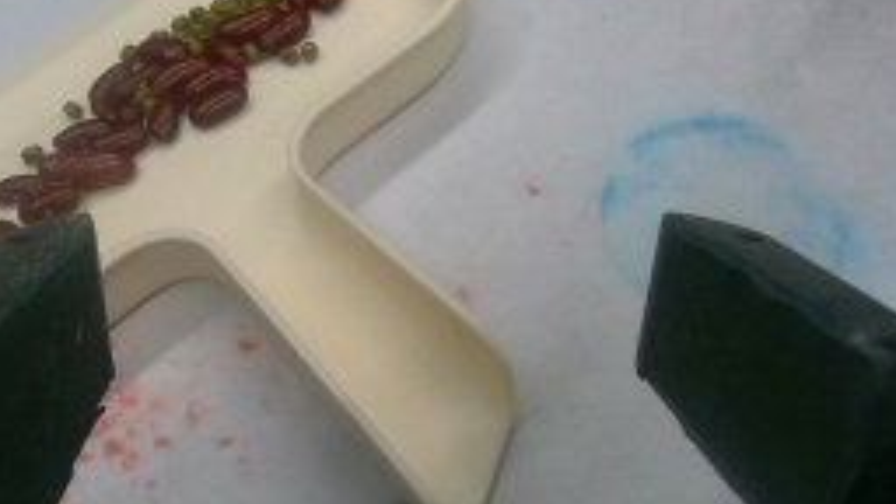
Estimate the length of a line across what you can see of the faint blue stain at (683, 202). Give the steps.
Real size ≈ 4.2 cm
Opposite edges: (604, 211), (820, 188)
Size in the image = √((820 − 604)² + (211 − 188)²) = 217 px
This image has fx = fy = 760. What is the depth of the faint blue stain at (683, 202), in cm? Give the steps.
Distance from the camera = focal length × real size / size in the image = 760 × 4.2 / 217 = 14.7 cm
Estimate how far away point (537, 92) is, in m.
0.18
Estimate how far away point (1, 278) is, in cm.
8.7
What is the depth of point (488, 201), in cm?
16.5
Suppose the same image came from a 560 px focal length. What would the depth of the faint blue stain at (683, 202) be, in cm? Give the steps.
Distance from the camera = focal length × real size / size in the image = 560 × 4.2 / 217 = 10.8 cm
